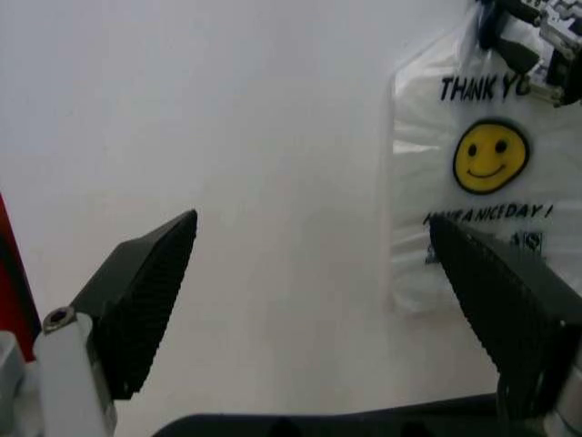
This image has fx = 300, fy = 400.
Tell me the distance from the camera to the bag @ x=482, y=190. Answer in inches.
18.3in.
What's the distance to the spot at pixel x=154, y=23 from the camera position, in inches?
17.0in.
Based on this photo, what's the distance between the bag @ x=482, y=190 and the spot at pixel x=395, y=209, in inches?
5.6in.
